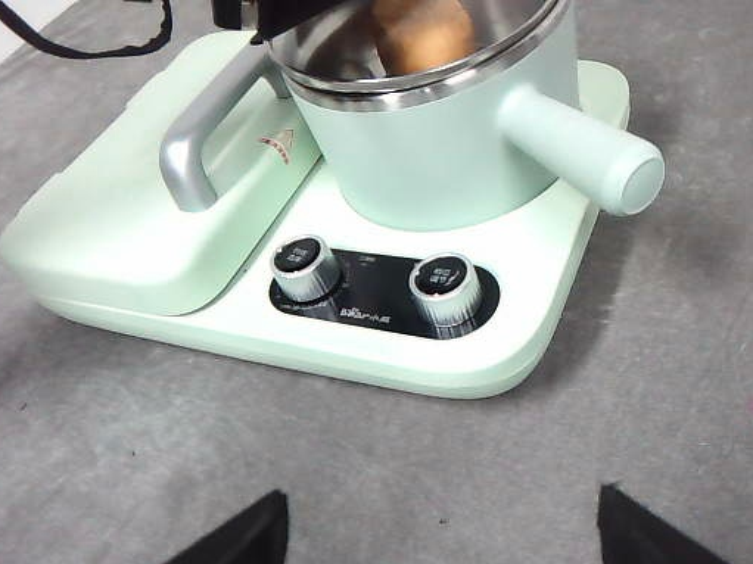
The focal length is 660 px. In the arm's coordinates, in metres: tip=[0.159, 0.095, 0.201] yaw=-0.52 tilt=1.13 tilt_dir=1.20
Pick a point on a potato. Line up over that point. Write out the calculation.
Potato: at (420, 30)
Spot straight below the gripper: below the image
Offset right in the image ≈ -0.020 m
Offset up in the image ≈ 0.294 m
Image right, in the arm's axes = (cos(yaw), sin(yaw)) = (cos(-0.52), sin(-0.52)) = (0.868, -0.497)
Image up, in the arm's axes = (-sin(yaw), cos(yaw)) = (0.497, 0.868)
Move = offset right × image right + offset up × image up = -0.020 × (0.868, -0.497) + 0.294 × (0.497, 0.868) = (0.129, 0.265) m
Goal = tip + move = (0.159, 0.095) + (0.129, 0.265) = (0.288, 0.360) m
Length of the move = √(0.129² + 0.265²) = 0.295 m
Lined up to begin with (within 0.02 m)? 0.295 ≥ 0.02, so no
